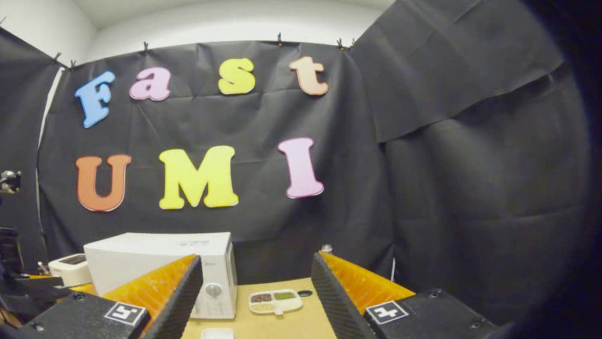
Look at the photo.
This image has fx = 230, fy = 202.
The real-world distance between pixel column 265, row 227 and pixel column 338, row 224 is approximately 33.1 cm.
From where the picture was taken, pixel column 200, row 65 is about 97.7 cm away.
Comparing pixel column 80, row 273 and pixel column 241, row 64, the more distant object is pixel column 241, row 64.
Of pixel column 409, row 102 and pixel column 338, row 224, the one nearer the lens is pixel column 409, row 102.
